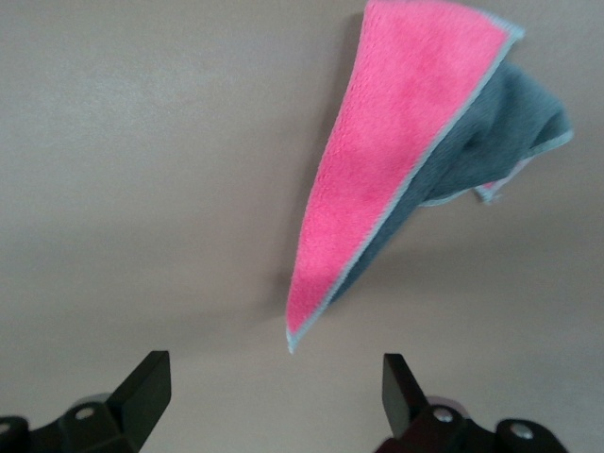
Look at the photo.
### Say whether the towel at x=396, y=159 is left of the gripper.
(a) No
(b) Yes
(a) No

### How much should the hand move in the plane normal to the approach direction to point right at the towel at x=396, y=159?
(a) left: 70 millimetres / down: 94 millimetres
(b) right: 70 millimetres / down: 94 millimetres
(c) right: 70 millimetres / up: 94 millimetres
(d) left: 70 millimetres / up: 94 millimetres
(c) right: 70 millimetres / up: 94 millimetres

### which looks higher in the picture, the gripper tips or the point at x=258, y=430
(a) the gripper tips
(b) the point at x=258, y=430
(a) the gripper tips

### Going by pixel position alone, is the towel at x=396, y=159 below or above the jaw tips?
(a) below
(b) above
(b) above

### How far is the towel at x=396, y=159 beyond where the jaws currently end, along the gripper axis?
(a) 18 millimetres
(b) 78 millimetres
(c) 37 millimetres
(b) 78 millimetres

